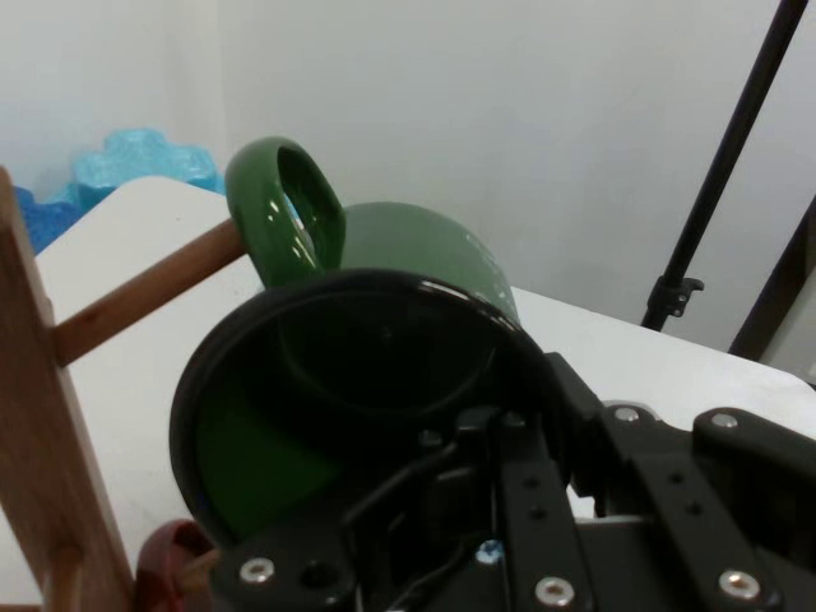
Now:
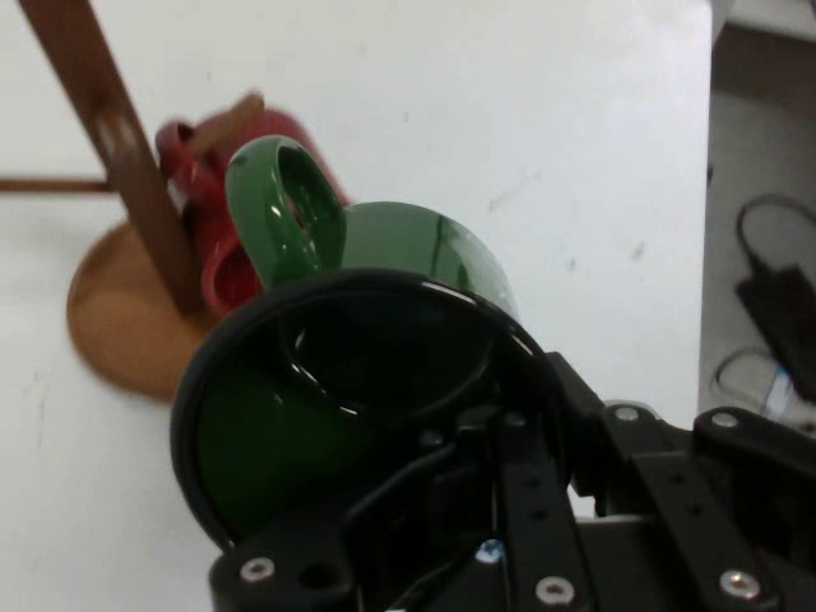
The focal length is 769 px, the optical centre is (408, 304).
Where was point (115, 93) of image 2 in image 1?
[84, 538]
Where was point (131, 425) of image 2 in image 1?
out of view
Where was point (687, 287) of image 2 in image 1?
out of view
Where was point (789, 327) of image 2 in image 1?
out of view
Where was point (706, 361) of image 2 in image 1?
out of view
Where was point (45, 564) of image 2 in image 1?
out of view
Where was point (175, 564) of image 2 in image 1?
out of view
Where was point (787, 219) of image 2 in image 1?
out of view
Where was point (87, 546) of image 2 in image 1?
out of view
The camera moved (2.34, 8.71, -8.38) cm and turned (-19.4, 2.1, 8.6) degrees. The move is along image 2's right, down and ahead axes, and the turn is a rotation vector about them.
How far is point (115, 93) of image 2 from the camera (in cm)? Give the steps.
Same point in image 1: (84, 538)
Lens distortion: small
Corrected for the turn = (84, 538) rotated by (19.4, -2.1, -8.6) degrees = (87, 319)
Shift in y = 319 - 93 = 226 px
Pixels from centre = 319 - 304 = 15 px
Depth = (focal length * move down - pixels from centre * move ahead) / shift = (769 * 8.71 - 15 * (-8.38)) / 226 = (6697.99 - (-125.7)) / 226 = 6823.69 / 226 = 30.2 cm
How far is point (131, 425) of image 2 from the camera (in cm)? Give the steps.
Same point in image 1: out of view, so can't triangulate
Depth by eye: about 45.6 cm
